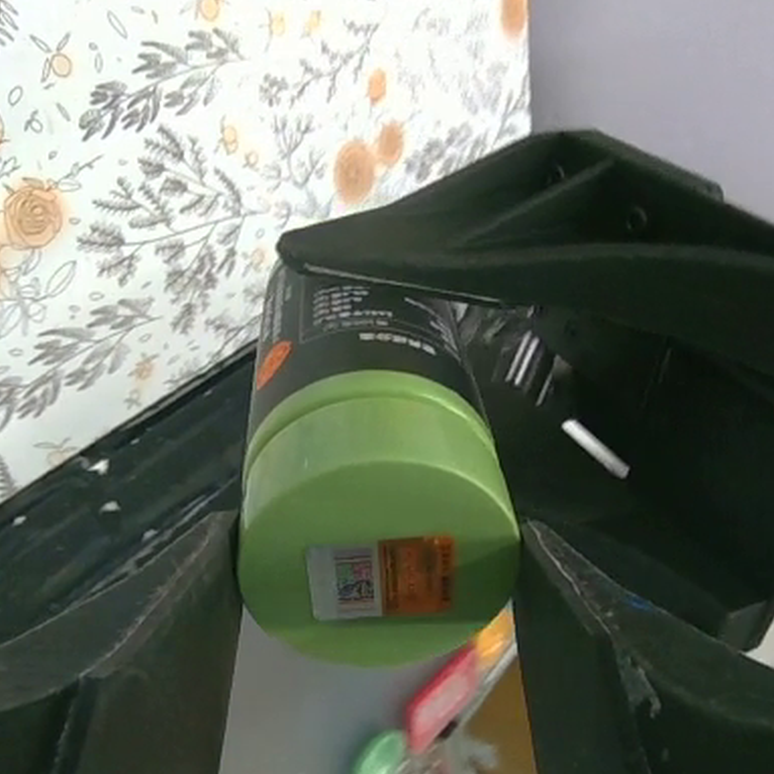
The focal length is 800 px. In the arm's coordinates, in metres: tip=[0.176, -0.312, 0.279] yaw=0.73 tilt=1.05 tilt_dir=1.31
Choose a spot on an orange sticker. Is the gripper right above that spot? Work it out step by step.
Orange sticker: at (417, 566)
Spot straight below the gripper: (379, 533)
Gap right in the picture ≈ -0.009 m (measured parallel to the ground, though from here the point appears right of the landing spot)
Gap up in the picture ≈ 0.002 m
Picture right, in the arm's axes = (cos(yaw), sin(yaw)) = (cos(0.73), sin(0.73)) = (0.745, 0.667)
Picture up, in the arm's axes = (-sin(yaw), cos(yaw)) = (-0.667, 0.745)
Move = gap right × picture right + gap up × picture up = -0.009 × (0.745, 0.667) + 0.002 × (-0.667, 0.745) = (-0.008, -0.005) m
Target = tip + move = (0.176, -0.312) + (-0.008, -0.005) = (0.168, -0.317) m
Length of the move = √((-0.008)² + (-0.005)²) = 0.009 m
Lined up (within 0.02 m)? 0.009 < 0.02, so yes
